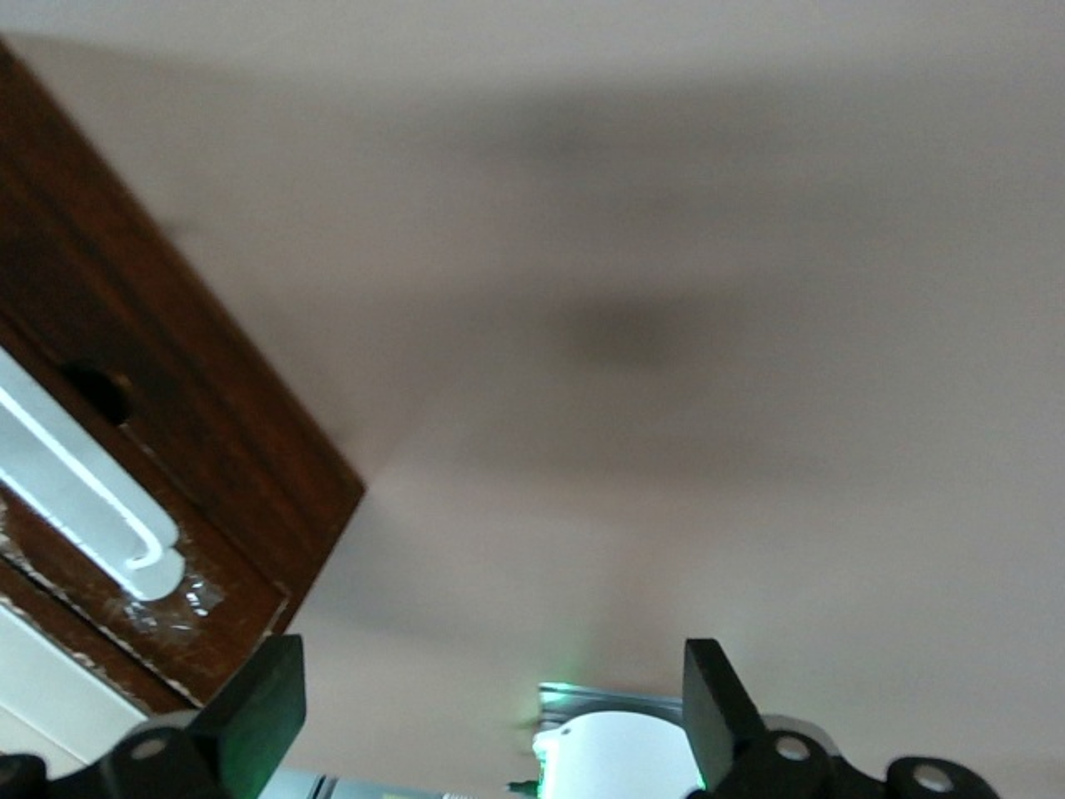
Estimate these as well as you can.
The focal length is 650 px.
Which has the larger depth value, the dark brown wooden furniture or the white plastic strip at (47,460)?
dark brown wooden furniture
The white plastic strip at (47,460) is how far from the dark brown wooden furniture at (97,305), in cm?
9.7
